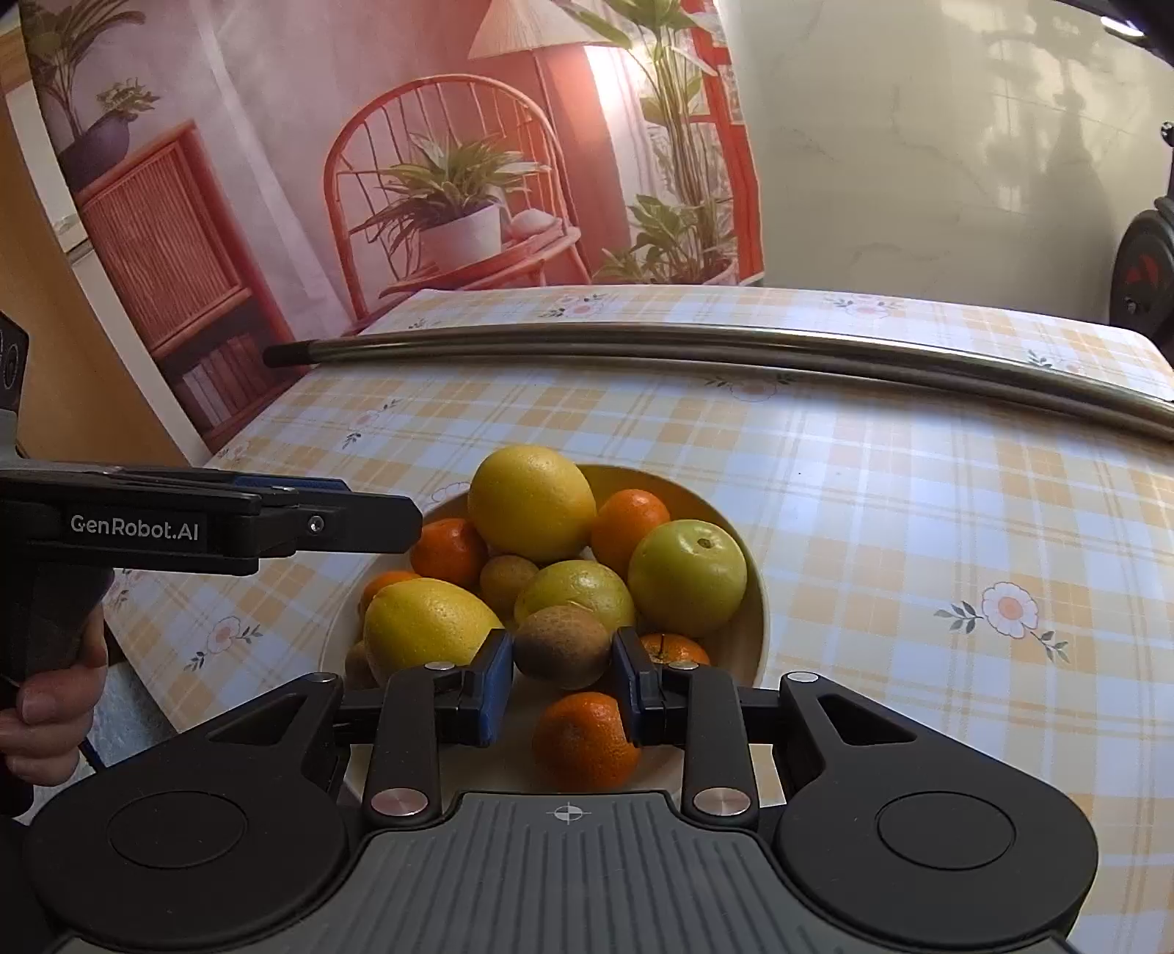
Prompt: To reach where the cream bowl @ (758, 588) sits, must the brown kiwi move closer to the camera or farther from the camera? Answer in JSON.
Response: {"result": "farther"}

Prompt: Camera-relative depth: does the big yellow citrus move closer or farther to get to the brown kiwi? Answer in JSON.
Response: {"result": "closer"}

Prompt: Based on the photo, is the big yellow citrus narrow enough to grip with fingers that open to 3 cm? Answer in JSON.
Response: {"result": false}

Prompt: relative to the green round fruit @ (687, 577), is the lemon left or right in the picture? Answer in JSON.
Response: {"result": "left"}

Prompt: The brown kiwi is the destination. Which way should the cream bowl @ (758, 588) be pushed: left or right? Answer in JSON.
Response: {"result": "left"}

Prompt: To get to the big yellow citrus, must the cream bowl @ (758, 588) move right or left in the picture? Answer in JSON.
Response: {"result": "left"}

